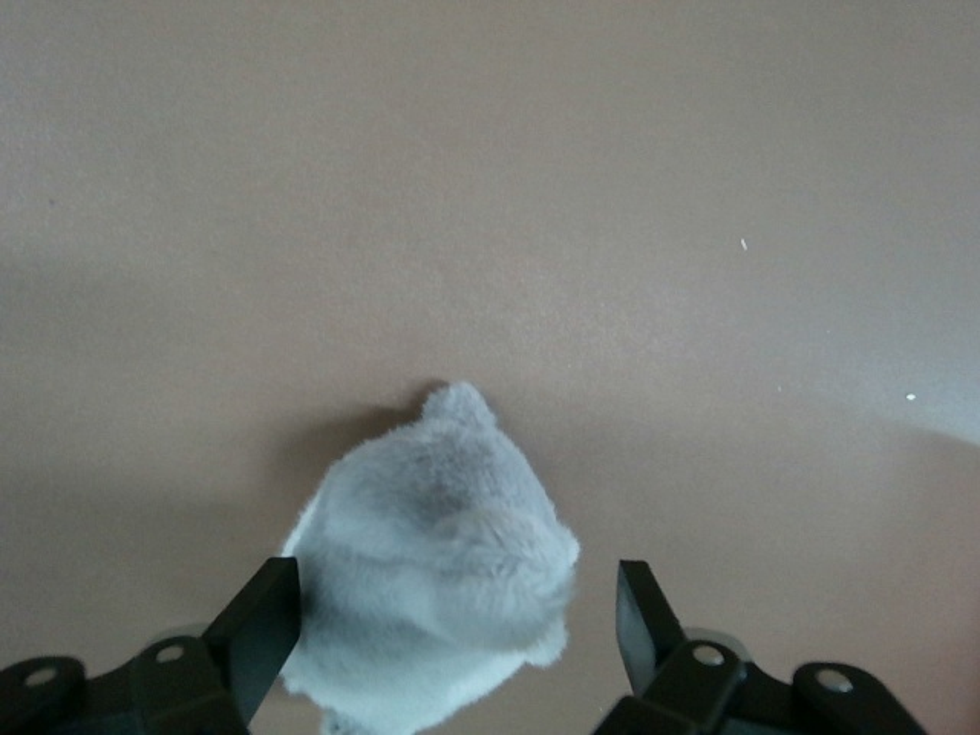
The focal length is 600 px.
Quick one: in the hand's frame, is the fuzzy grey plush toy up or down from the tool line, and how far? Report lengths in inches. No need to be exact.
Around 1 inch up, I think.
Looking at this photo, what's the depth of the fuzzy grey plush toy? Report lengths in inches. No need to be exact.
I'd say 5 inches.
